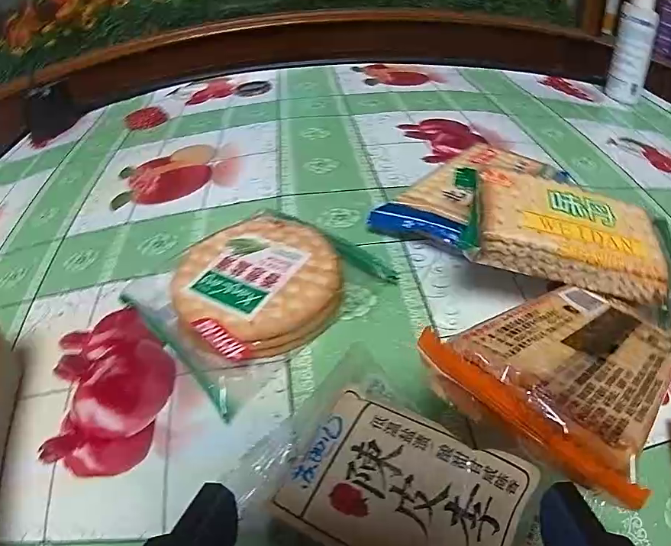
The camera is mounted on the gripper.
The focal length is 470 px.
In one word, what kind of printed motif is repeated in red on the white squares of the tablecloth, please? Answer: Fruit
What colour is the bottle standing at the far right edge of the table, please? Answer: White
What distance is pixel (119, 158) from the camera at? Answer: ~35.1 centimeters
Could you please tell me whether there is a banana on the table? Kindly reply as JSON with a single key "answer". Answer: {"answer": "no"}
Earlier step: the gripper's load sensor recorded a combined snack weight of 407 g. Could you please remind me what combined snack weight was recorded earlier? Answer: 407 g
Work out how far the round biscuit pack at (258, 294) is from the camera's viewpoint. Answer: ~18.4 centimeters
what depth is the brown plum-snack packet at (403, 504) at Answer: ~9.9 centimeters
